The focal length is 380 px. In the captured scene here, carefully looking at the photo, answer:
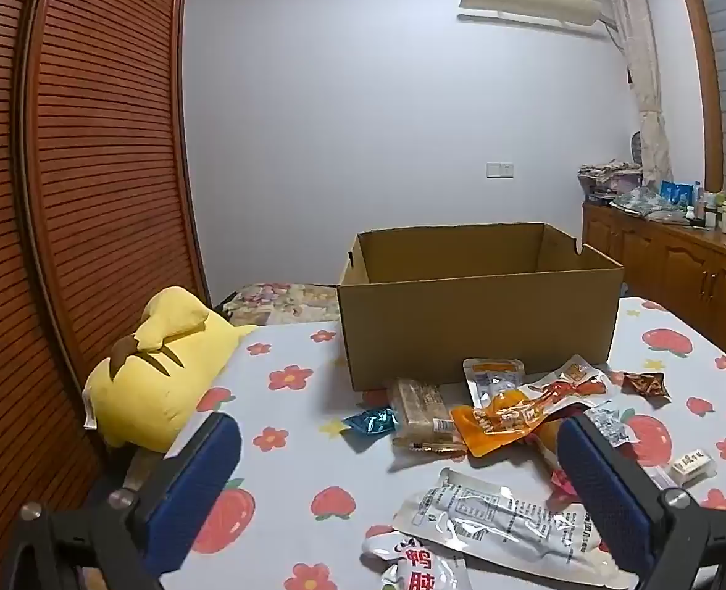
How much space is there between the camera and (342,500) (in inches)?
10.44

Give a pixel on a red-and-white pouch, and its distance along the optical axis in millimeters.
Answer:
(425, 589), 174 millimeters

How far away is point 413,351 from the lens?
37.9 centimetres

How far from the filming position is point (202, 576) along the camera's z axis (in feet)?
0.65

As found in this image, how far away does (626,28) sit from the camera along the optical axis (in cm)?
139.9

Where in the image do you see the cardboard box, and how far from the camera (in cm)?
(481,324), 36.3 cm

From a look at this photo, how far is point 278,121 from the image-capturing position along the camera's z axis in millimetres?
2022

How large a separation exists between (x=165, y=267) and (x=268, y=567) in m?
1.08

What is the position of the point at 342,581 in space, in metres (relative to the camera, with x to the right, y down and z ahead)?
(-0.018, 0.186, 0.195)

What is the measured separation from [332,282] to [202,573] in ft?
7.15

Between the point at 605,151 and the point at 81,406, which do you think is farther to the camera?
the point at 605,151

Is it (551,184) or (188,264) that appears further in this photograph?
(551,184)

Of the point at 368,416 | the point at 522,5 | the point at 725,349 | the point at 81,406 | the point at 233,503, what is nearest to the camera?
the point at 233,503

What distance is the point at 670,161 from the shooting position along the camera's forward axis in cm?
155.9

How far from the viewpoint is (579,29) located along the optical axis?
1.70 meters

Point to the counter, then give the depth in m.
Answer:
[292, 521], 0.248 m

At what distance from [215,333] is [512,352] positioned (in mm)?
616

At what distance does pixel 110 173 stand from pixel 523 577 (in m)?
1.10

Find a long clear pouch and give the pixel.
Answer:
[512, 527]

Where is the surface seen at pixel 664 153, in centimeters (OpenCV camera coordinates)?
(169.2, -84.0, 154.1)

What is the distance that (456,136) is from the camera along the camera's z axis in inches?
79.63
